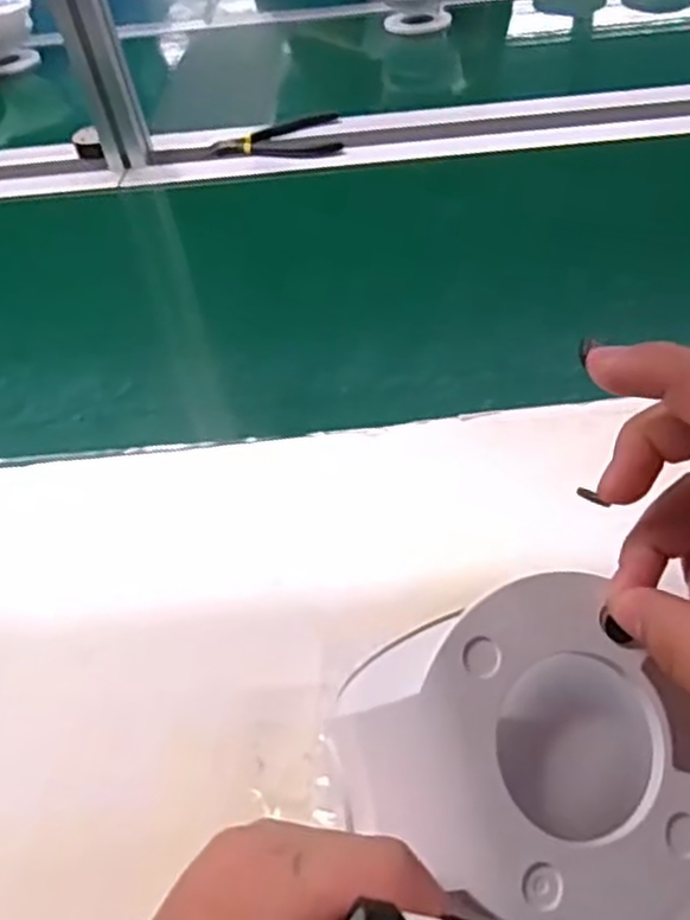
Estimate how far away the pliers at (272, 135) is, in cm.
86.9
